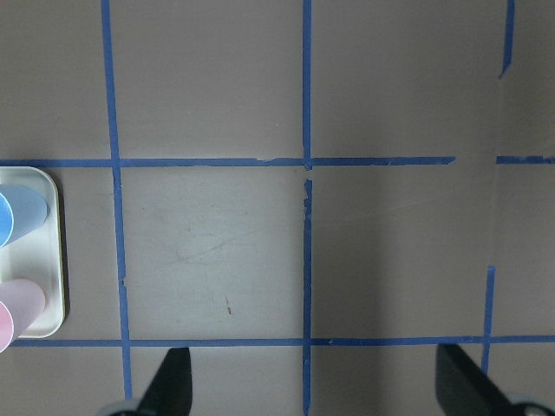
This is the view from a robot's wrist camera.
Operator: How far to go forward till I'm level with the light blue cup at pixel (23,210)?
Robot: 0.289 m
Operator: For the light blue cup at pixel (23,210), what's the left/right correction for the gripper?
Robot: left: 0.300 m
